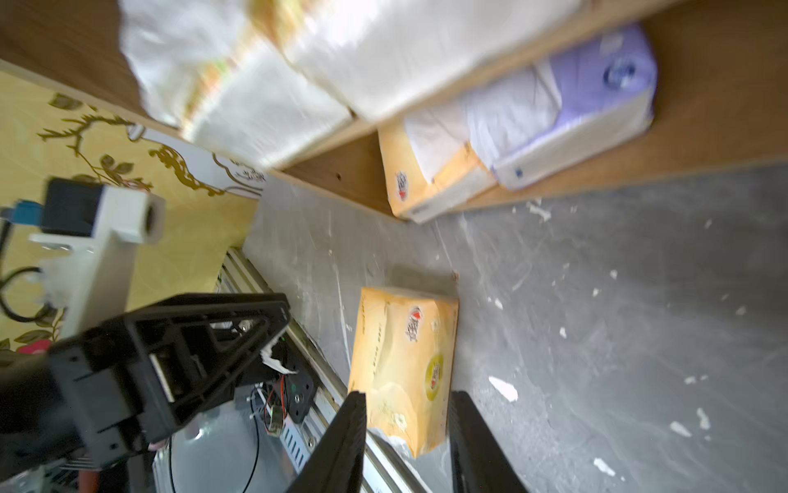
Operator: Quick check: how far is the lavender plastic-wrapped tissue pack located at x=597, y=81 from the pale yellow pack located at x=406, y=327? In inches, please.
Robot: about 8.5 in
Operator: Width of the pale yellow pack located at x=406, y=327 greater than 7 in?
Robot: no
